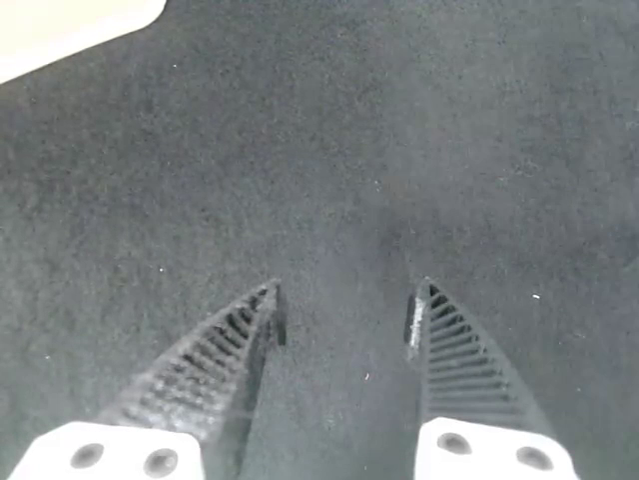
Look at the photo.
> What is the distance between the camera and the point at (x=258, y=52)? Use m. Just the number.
0.197
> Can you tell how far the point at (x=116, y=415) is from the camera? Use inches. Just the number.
3.2
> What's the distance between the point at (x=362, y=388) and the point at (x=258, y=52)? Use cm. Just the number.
14.8
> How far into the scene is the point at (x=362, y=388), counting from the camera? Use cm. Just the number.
18.2
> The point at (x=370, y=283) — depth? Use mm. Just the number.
186
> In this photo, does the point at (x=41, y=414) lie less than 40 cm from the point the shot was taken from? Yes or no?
Yes.
